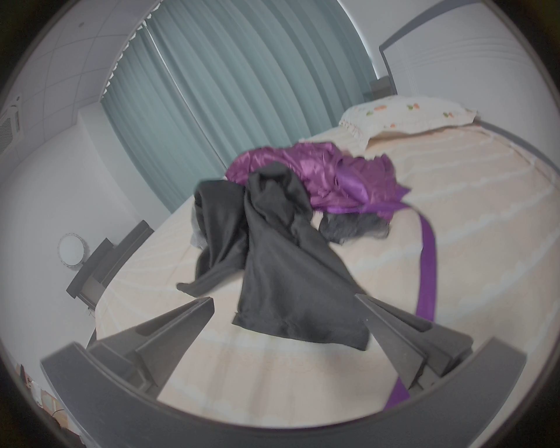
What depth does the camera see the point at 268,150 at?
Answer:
Somewhere near 13.5 in.
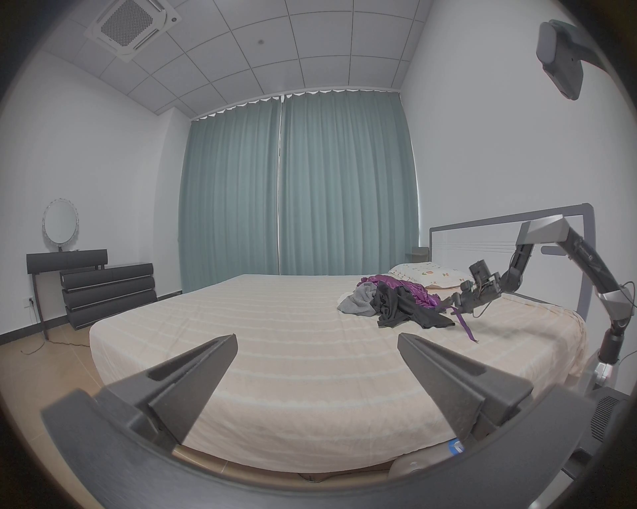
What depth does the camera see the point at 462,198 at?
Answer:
Somewhere near 42.0 in.
